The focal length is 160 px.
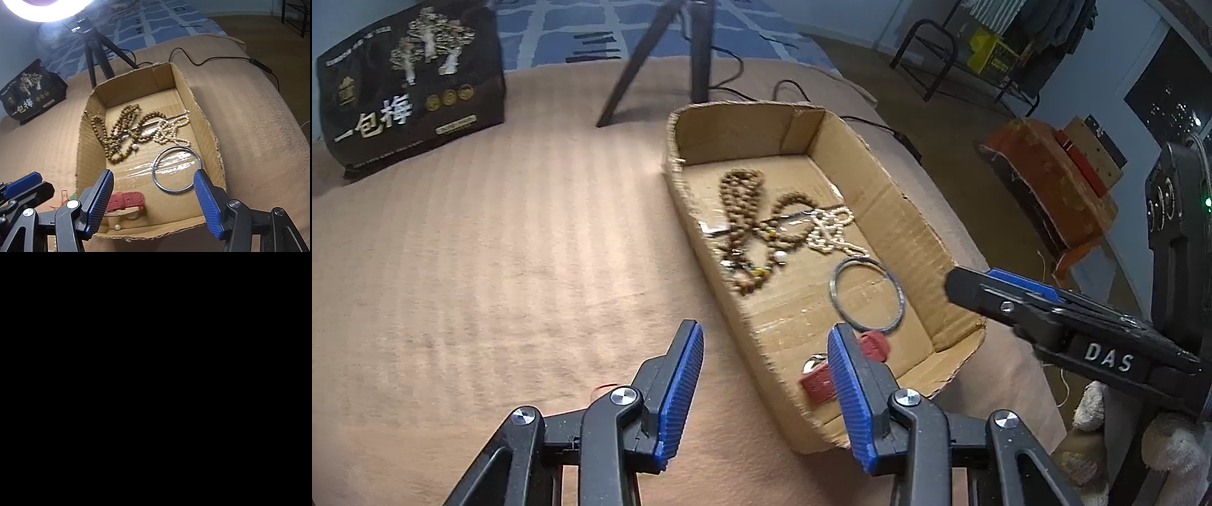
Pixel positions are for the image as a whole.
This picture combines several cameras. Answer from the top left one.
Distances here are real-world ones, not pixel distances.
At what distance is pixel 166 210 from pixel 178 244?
50mm

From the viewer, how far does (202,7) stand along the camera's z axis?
1.19 meters

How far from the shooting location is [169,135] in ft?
0.83

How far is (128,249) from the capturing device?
0.17 m

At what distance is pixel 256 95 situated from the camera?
25.8cm

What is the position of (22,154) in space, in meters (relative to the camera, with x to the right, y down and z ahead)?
(-0.383, 0.080, 0.346)

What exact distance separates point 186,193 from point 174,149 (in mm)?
69

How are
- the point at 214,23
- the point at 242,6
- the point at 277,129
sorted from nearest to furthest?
the point at 277,129, the point at 214,23, the point at 242,6

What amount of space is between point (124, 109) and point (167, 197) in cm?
17.8

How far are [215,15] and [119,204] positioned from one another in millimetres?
1726

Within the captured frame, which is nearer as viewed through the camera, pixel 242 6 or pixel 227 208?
pixel 227 208

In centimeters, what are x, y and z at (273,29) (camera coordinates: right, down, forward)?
(103.8, -85.1, 94.0)

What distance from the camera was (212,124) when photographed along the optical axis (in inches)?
9.76

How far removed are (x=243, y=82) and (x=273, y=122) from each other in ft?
0.35

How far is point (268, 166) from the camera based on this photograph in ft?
0.61

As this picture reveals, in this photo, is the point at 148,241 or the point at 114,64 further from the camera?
the point at 114,64

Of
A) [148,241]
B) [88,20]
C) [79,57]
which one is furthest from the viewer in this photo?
[79,57]

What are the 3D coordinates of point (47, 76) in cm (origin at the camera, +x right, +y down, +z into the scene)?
(-29.8, -13.9, 36.0)

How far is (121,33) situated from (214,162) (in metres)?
0.70

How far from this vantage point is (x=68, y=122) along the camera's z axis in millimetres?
354

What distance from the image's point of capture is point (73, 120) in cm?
35.3

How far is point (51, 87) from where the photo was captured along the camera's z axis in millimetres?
378

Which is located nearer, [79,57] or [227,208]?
[227,208]
